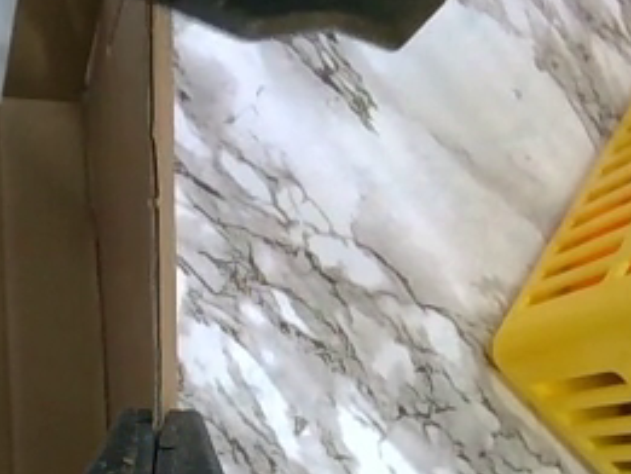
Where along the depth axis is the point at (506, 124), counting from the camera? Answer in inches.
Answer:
16.0 in.
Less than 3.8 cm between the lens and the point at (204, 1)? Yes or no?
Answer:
No.
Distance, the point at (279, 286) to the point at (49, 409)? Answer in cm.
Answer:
9.3 cm.
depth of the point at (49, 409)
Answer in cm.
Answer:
26.7 cm.
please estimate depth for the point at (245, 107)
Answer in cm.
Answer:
33.8 cm.
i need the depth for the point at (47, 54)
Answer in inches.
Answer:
11.5 in.
